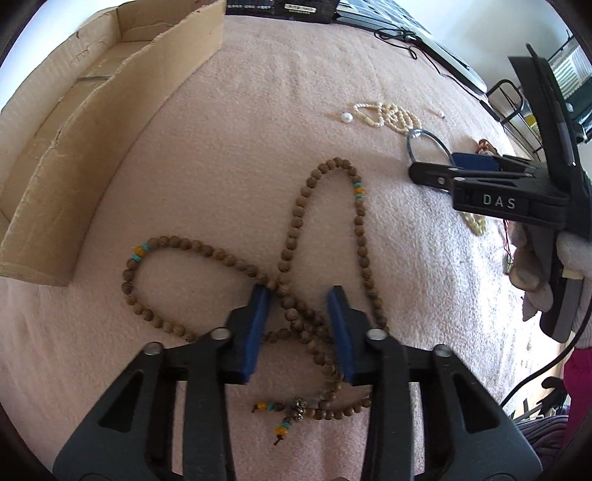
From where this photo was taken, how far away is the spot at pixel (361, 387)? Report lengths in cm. 11.2
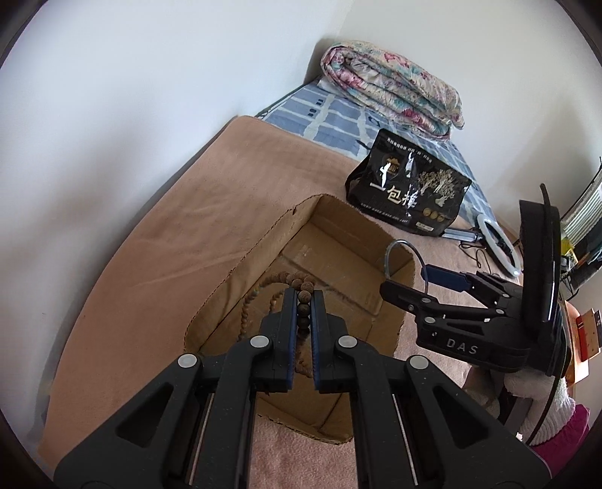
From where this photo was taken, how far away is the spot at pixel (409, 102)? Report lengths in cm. 87.3
